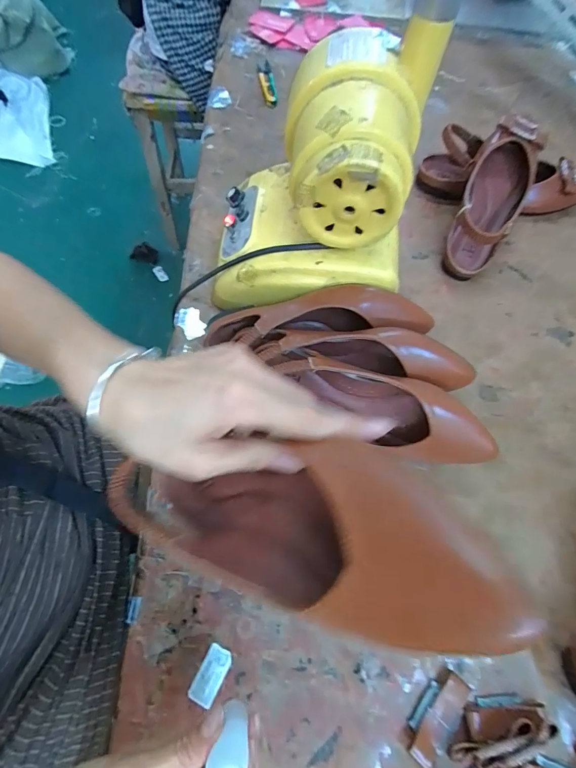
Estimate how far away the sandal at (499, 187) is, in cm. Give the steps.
Edges: (523, 117), (465, 280)
Actual span across the line of sight: about 21.5 cm
Apparent span = sqrt((523 - 465)^2 + (280 - 117)^2) = 173 px
Focal length: about 370 px
Depth = focal length * actual span / apparent span = 370 * 21.5 / 173 = 46.0 cm
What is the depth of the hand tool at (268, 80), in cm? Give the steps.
Edges: (264, 60), (273, 107)
Actual span across the line of sight: about 7.9 cm
Apparent span = sqrt((273 - 264)^2 + (107 - 60)^2) = 48 px
Depth = focal length * actual span / apparent span = 370 * 7.9 / 48 = 60.9 cm
